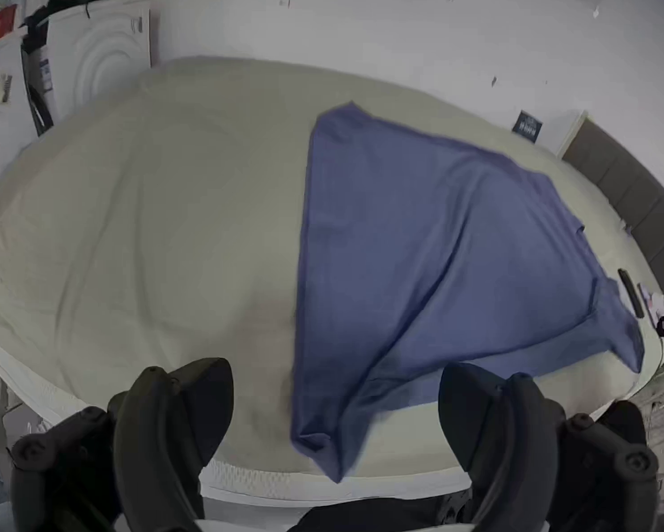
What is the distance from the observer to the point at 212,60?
733mm

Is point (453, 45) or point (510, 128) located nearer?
point (453, 45)

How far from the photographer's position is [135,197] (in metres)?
0.234

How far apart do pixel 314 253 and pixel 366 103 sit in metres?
0.498

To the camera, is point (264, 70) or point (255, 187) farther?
point (264, 70)

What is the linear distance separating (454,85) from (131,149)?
1214 mm

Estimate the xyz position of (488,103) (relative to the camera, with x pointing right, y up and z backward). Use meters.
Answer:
(0.747, 0.766, -0.889)

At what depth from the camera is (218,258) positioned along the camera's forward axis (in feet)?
0.709

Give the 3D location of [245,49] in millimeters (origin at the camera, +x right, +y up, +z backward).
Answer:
(-388, 936, -795)

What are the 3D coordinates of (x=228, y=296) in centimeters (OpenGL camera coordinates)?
(-8.6, -2.6, -20.0)

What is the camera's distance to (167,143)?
0.992 feet

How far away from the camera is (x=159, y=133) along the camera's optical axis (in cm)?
31.6

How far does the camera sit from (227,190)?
26.5cm

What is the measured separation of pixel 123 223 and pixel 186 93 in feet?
1.400

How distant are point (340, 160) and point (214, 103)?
311 mm

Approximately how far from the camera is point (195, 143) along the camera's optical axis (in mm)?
309

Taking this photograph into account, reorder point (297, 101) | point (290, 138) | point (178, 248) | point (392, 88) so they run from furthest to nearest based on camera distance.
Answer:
point (392, 88) > point (297, 101) > point (290, 138) > point (178, 248)

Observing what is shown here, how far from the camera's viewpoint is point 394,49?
2.538 feet

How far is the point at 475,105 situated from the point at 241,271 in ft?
4.194

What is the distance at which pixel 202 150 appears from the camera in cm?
30.1

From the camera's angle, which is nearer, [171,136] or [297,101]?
[171,136]

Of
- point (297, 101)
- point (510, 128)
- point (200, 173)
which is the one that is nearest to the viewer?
point (200, 173)

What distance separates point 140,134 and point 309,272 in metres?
0.384
